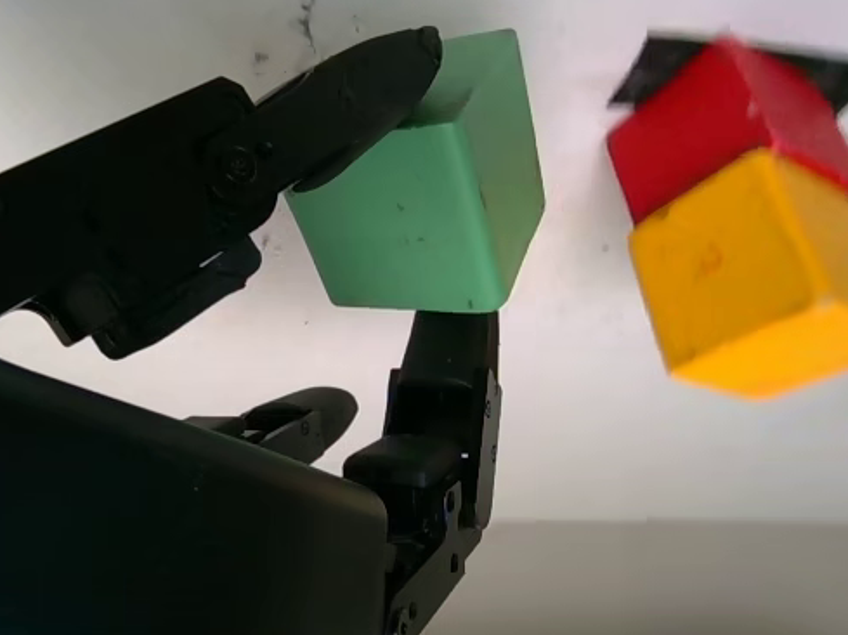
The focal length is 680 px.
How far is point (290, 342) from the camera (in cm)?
38.0
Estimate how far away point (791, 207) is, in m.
0.176
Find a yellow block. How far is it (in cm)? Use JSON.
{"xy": [751, 266], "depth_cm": 18.0}
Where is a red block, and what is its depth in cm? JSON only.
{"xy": [736, 101], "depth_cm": 20.0}
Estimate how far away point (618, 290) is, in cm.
34.5
